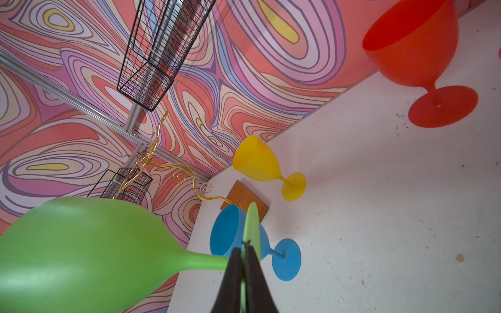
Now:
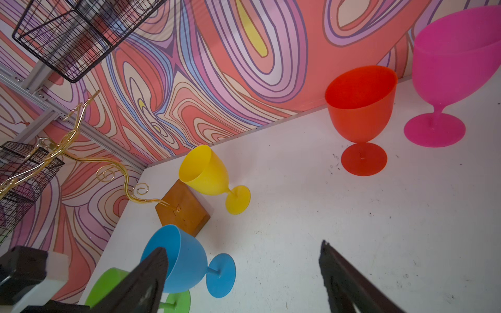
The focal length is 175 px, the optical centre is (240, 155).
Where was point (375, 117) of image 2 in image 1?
[432, 40]
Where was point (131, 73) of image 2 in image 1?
[188, 98]
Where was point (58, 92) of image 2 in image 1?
[144, 129]
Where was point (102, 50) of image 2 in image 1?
[166, 84]
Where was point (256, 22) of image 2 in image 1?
[281, 13]
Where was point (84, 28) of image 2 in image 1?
[154, 72]
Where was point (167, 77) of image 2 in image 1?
[215, 93]
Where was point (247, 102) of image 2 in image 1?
[288, 93]
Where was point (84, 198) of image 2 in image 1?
[168, 208]
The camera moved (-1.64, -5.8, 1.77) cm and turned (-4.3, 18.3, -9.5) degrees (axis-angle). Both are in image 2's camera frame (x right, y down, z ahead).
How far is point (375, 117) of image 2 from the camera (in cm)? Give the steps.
Match in image 1: (432, 40)
Lens distortion: small, but non-square pixels can throw off triangulation
Depth: about 22.9 cm
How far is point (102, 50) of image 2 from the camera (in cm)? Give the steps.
Match in image 1: (166, 84)
Lens distortion: small, but non-square pixels can throw off triangulation
Depth: about 48.5 cm
